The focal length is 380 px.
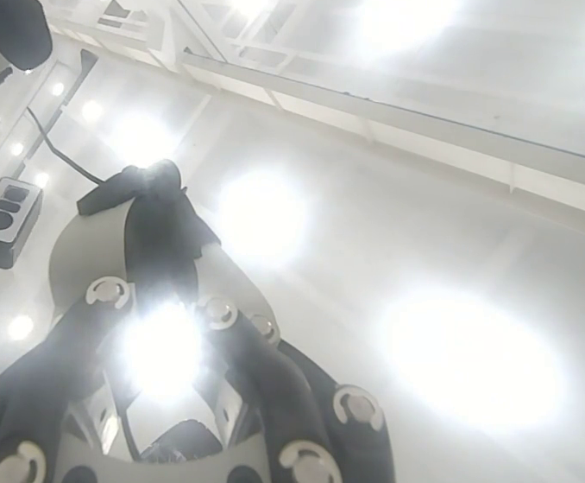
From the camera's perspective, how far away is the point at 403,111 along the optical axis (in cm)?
407.7

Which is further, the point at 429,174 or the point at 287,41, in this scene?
the point at 287,41

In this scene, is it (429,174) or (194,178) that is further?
(194,178)

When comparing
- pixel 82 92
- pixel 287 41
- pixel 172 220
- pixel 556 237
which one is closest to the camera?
pixel 172 220

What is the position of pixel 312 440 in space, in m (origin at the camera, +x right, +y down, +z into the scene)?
(0.002, 0.033, 0.072)

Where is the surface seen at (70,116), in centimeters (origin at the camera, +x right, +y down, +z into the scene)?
(-365.1, -209.3, 548.4)

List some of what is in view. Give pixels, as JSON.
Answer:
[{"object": "zip tie", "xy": [59, 152]}]

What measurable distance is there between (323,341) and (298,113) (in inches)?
103.97

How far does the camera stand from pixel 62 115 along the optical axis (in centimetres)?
551.6

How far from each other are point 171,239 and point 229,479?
0.069 m

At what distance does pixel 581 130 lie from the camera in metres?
3.724

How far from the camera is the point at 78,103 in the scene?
553.3cm

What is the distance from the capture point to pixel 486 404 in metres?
3.748

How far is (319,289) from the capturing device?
4355 millimetres

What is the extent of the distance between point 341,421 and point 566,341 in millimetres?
4129

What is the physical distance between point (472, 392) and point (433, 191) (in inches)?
68.65

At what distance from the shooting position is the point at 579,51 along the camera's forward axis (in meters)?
3.735

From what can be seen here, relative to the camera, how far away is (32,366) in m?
0.068
